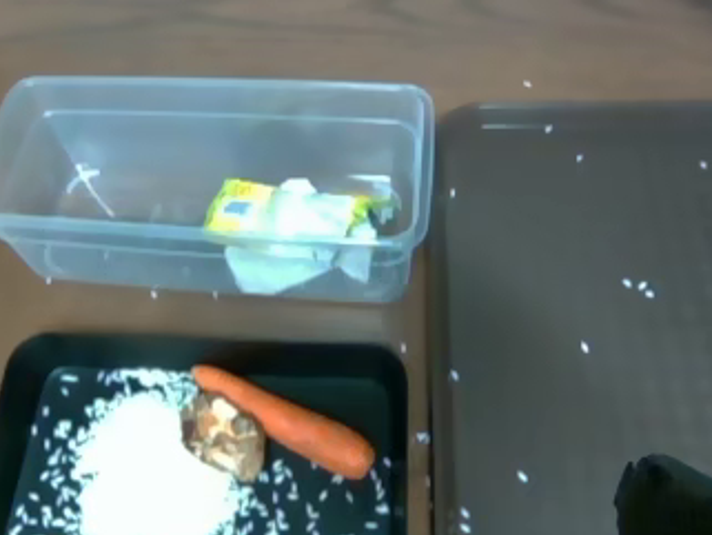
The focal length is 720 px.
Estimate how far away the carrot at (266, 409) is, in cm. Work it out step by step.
Real size ≈ 13.5 cm
Edge pixels: (194, 371), (372, 467)
Apparent size = √((372 - 194)² + (467 - 371)²) = 202 px
Distance = focal length · real size / apparent size = 720 · 13.5 / 202 = 48.1 cm
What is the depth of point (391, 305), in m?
0.52
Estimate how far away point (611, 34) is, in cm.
63.6
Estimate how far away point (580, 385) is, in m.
0.47
